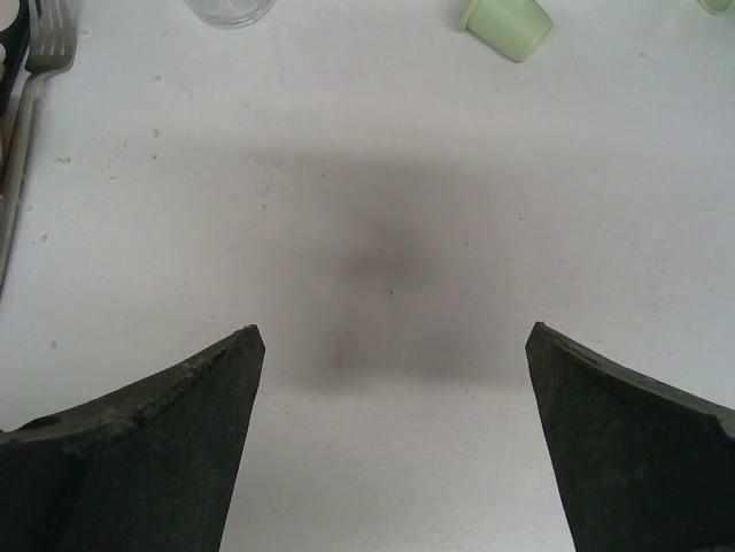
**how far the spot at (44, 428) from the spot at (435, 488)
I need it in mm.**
169 mm

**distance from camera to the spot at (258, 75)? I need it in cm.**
Maybe 25.2 cm.

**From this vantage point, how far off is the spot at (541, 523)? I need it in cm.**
I'd say 19.4 cm.

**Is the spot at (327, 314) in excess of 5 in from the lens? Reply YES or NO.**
YES

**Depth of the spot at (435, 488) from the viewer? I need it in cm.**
It's 20.0 cm away.

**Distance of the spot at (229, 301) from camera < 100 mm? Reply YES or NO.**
NO

